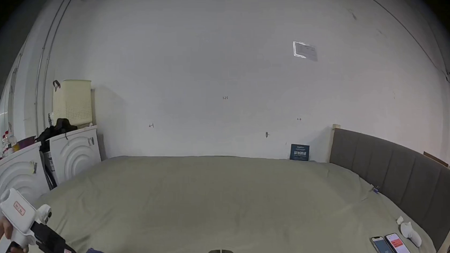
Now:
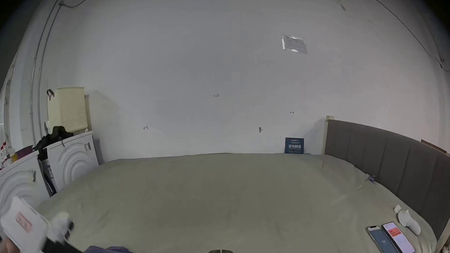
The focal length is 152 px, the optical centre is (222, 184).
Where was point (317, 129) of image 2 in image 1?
[323, 137]
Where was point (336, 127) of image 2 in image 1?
[342, 136]
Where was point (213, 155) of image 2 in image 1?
[219, 157]
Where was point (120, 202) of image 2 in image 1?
[124, 201]
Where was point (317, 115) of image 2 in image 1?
[324, 123]
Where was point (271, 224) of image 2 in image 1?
[279, 231]
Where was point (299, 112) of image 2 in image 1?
[306, 119]
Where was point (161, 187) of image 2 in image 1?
[166, 187]
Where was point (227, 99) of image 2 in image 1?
[235, 102]
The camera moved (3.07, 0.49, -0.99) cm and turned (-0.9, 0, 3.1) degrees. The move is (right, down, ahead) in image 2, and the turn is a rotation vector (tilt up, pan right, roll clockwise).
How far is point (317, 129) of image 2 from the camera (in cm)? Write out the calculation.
Same point in image 1: (323, 137)
Lens distortion: too large to triangulate
Depth ~ 111.0 cm
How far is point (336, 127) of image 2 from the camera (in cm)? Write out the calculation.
Same point in image 1: (342, 136)
Lens distortion: too large to triangulate
Depth ~ 89.7 cm
